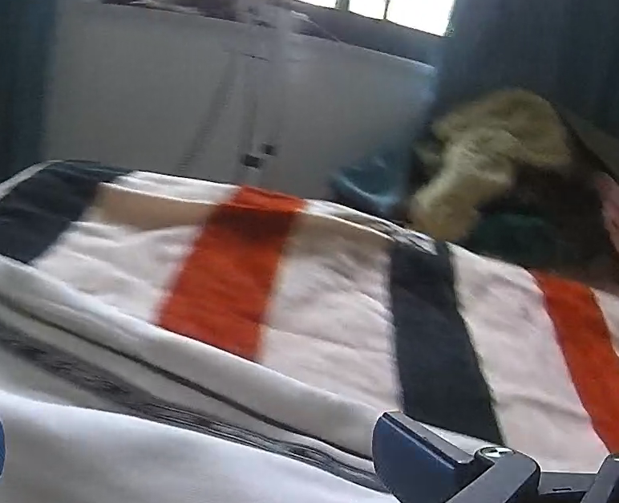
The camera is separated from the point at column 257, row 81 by 1.71 m.
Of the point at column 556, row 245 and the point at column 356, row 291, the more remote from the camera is the point at column 556, row 245.
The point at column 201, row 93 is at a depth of 1.81 m.
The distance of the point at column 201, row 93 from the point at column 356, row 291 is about 1.37 m.
